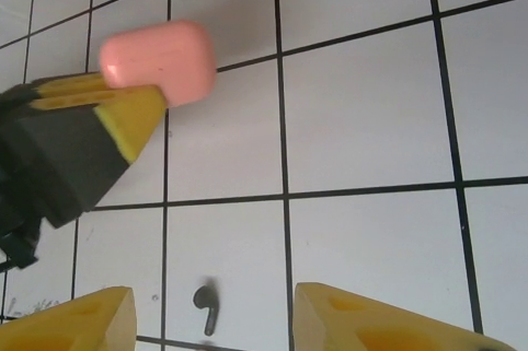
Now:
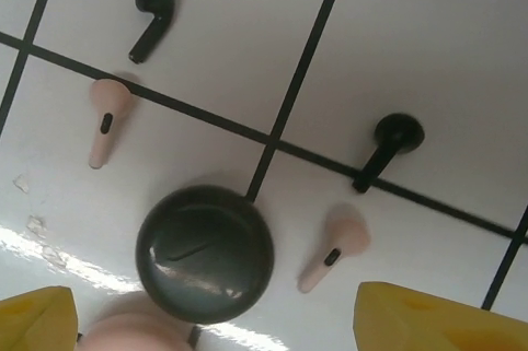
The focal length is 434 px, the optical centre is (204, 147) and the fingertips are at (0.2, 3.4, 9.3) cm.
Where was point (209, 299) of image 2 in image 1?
out of view
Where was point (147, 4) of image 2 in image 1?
[201, 305]
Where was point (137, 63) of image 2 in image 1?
[210, 335]
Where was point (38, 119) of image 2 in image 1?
out of view
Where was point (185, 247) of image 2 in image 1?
out of view
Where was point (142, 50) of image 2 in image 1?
[210, 328]
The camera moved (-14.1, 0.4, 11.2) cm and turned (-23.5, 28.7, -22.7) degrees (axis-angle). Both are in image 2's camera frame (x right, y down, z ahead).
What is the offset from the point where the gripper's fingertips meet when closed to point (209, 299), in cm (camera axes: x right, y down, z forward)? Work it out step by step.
Match in image 1: out of view, so can't triangulate
Estimated depth ≈ 15.0 cm
Right of the camera = (x − centre x) × depth / focal length = (209 − 204) × 15.0 / 434 = 0.2 cm
Down from the camera = (y − centre y) × depth / focal length = (299 − 147) × 15.0 / 434 = 5.3 cm
From the fingertips = (right, down, depth) − fingertips = (0.2, 5.3, 15.0) − (0.2, 3.4, 9.3) = (0.0, 1.9, 5.7) cm
Is that point where the fingertips would close? no
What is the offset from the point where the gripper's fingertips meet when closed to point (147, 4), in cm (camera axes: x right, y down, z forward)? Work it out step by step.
Match in image 1: (201, 305)
Lens distortion: small
Corrected for the turn = (201, 305) rotated by (23.5, -28.7, 22.7) degrees = (-61, 69)
Disparity in x = -61 − 147 = -208 px
Pixels from centre = -61 − 204 = -265 px
Depth = (focal length × move right − pixels from centre × move ahead) / disparity = (434 × (-14.1) − (-265) × 11.2) / (-208) = (-6119.4 − (-2968)) / (-208) = -3151.4 / (-208) = 15.2 cm
Right of the camera = (x − centre x) × depth / focal length = (147 − 204) × 15.2 / 434 = -2.0 cm
Down from the camera = (y − centre y) × depth / focal length = (4 − 147) × 15.2 / 434 = -5.0 cm
From the fingertips = (right, down, depth) − fingertips = (-2.0, -5.0, 15.2) − (0.2, 3.4, 9.3) = (-2.2, -8.4, 5.9) cm
Is that point where the fingertips would close? no
